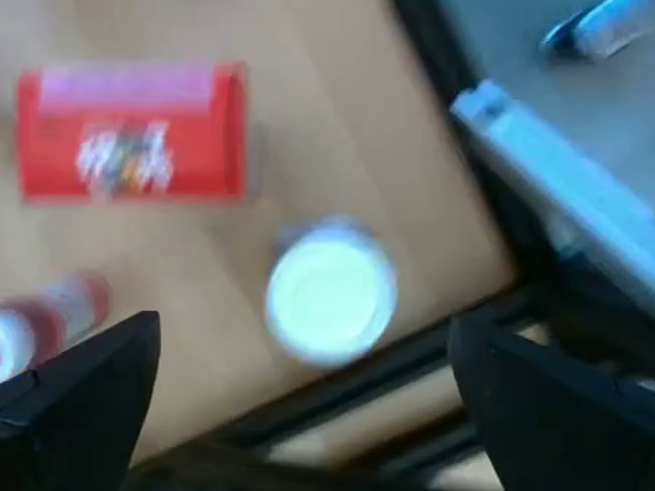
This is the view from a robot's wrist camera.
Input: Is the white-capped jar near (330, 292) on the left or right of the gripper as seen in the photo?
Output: That's right.
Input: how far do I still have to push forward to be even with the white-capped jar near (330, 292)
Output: Approximately 0.052 m.
